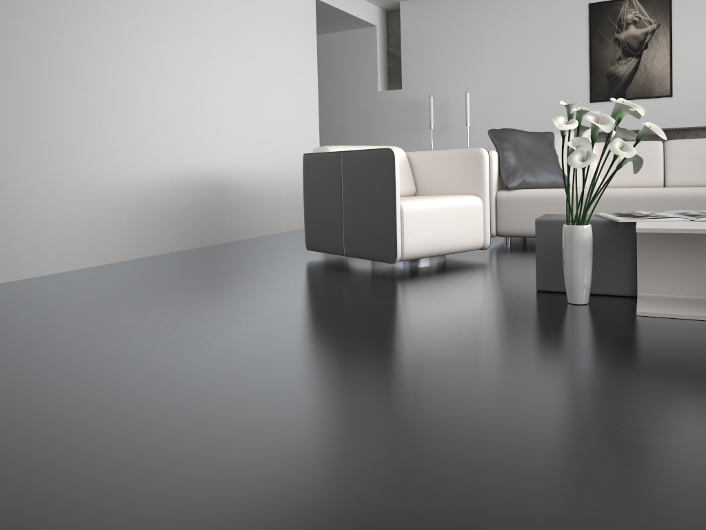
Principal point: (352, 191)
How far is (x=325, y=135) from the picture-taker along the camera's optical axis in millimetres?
7678

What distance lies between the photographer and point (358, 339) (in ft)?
6.43

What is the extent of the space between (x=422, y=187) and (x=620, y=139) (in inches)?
76.3

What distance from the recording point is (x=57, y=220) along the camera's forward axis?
3504 mm

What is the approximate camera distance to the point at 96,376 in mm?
1671

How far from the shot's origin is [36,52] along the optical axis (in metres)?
3.39

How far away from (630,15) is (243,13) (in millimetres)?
3774

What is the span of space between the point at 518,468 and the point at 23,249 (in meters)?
3.06

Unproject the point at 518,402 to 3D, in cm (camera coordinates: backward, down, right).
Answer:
(-141, 49, 38)

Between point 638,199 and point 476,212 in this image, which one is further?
point 638,199

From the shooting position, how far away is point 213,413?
4.56 feet

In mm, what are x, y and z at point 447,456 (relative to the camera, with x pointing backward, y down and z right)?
(-1154, 502, 179)

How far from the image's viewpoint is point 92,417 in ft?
4.54

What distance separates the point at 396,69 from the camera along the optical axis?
7.48 metres

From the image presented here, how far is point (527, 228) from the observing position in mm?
4111

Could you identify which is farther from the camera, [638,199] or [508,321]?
[638,199]

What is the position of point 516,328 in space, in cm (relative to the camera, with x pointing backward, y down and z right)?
(-204, 46, 55)

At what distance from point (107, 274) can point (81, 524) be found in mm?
2629

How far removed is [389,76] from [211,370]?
6.20 m

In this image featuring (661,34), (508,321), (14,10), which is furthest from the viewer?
(661,34)

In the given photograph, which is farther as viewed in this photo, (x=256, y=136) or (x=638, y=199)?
(x=256, y=136)

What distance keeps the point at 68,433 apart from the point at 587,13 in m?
6.17

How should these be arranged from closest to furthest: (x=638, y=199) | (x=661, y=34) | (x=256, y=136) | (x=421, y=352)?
(x=421, y=352) → (x=638, y=199) → (x=256, y=136) → (x=661, y=34)
